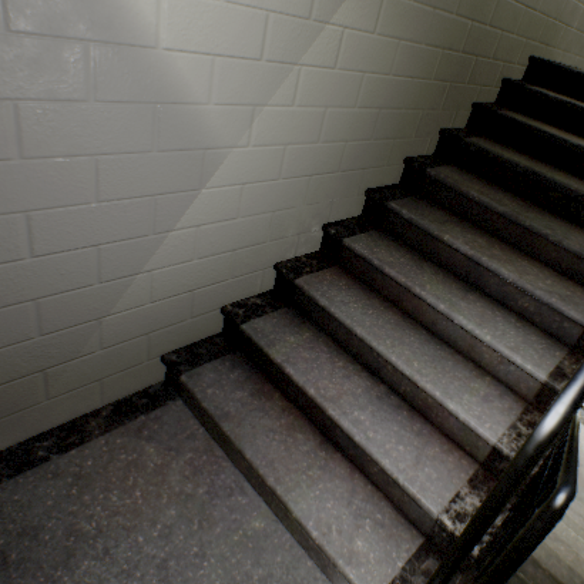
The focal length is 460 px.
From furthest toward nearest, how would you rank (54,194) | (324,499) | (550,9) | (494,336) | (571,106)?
(550,9), (571,106), (494,336), (324,499), (54,194)

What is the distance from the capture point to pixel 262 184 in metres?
2.03

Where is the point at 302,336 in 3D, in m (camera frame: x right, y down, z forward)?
(0.07, 0.21, 2.25)

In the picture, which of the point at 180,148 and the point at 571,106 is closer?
the point at 180,148

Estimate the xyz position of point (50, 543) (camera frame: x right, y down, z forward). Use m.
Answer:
(-0.79, 0.84, 1.72)

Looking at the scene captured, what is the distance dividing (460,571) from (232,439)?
984 millimetres

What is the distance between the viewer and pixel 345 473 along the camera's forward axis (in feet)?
6.19

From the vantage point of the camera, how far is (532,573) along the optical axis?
238 centimetres

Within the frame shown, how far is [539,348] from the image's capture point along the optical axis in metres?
1.91

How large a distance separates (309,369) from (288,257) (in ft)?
2.17

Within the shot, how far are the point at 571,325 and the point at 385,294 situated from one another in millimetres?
887

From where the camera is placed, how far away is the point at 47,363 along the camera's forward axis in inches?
73.4

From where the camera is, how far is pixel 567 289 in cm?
204

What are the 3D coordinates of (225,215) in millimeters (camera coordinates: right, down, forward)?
(-271, -334, 2002)

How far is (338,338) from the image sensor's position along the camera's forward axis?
7.35ft

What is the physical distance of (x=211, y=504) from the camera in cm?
190

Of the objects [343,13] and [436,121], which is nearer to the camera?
[343,13]

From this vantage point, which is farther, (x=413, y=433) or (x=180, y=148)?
(x=413, y=433)

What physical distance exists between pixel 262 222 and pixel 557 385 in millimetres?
1462

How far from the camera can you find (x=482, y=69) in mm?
2667

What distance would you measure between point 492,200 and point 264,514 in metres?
1.88

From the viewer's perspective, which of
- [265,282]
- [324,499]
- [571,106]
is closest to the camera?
[324,499]

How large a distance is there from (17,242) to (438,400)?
5.21ft
